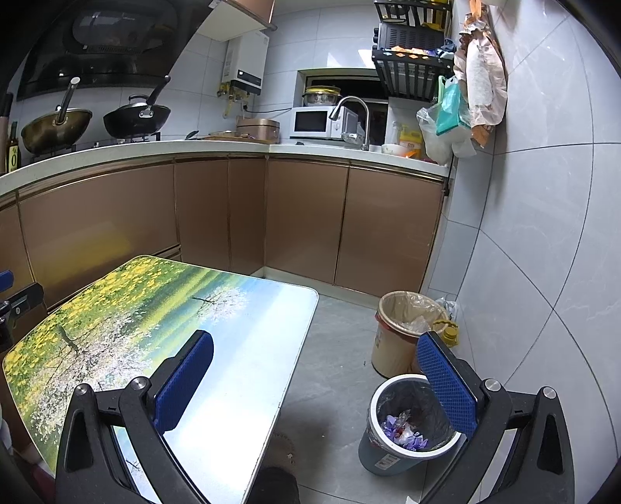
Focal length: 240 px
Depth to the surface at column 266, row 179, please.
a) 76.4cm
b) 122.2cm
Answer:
b) 122.2cm
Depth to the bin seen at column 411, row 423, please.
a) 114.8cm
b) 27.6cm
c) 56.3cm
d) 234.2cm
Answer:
c) 56.3cm
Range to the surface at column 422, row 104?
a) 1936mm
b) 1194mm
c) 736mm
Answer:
b) 1194mm
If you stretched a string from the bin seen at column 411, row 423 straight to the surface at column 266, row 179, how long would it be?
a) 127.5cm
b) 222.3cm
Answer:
a) 127.5cm
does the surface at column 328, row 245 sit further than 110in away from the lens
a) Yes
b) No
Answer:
b) No
